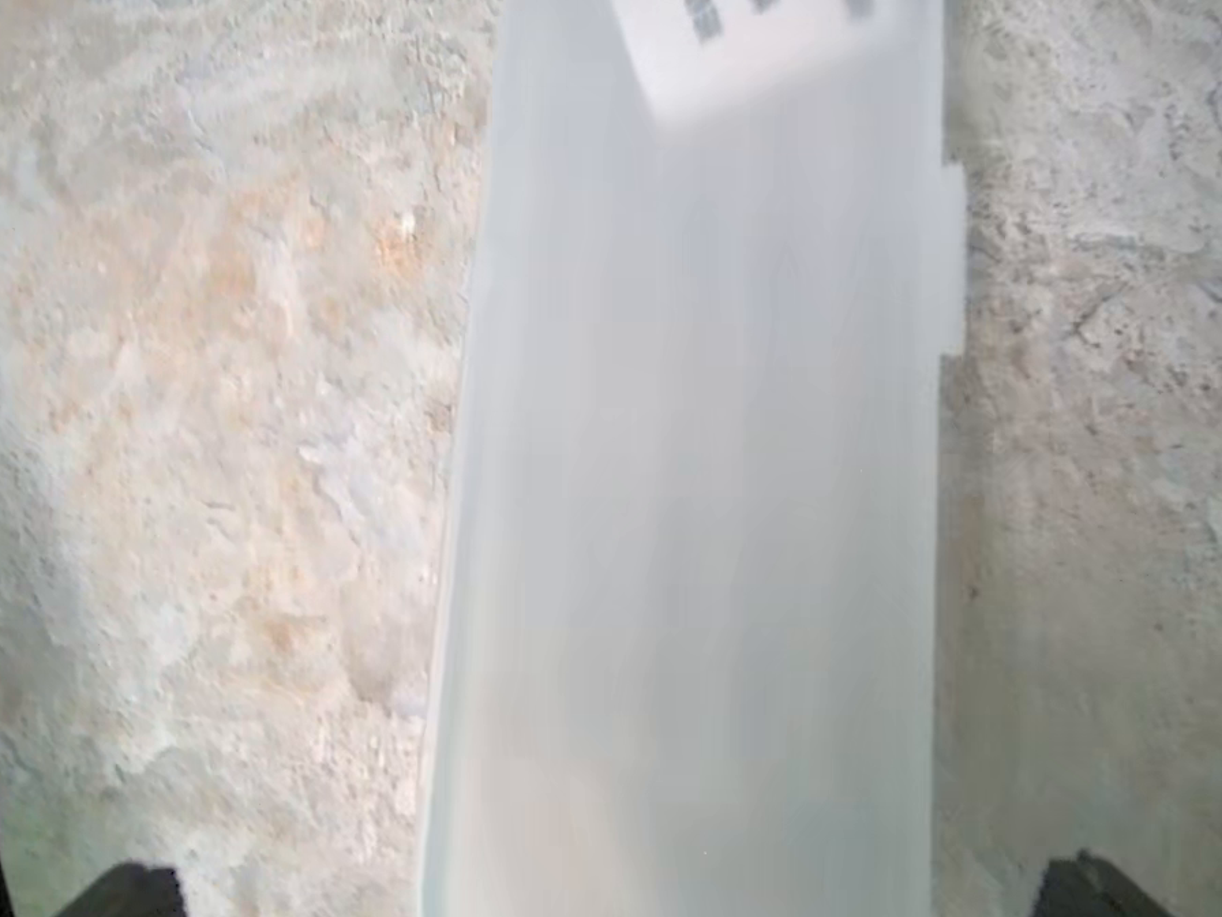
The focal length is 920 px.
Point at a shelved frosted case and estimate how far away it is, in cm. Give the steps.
Pixel: (682, 657)
Edge pixels: (465, 358), (936, 382)
Apparent span = √((936 − 465)² + (382 − 358)²) = 472 px
Physical span ≈ 7.9 cm
Distance from the camera = focal length × physical span / apparent span = 920 × 7.9 / 472 = 15.4 cm
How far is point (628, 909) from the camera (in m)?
0.139
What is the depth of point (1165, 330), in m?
0.125
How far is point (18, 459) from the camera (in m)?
0.208
